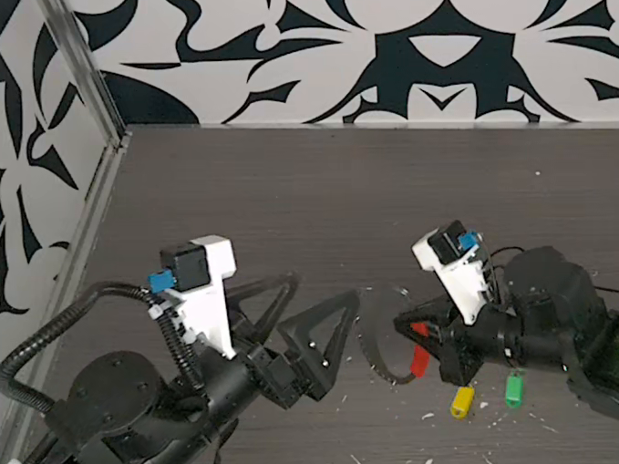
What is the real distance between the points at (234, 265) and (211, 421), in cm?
11.9
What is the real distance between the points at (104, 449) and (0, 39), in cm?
73.0
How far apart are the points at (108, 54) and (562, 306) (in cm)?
91.7
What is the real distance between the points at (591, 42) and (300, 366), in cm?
82.9
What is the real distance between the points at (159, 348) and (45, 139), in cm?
71.5
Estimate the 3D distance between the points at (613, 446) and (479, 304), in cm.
35.8
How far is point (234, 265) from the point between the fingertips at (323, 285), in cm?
10.1
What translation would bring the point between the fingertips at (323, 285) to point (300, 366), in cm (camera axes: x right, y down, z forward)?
-0.5, 4.8, -9.3
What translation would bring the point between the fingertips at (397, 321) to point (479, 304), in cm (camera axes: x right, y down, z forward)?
7.9, -2.9, -7.2
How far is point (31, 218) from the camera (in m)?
1.01
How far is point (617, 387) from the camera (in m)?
0.56
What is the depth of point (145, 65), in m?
1.14
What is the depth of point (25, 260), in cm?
101.4
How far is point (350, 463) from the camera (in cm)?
86.5
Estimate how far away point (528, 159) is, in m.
1.24
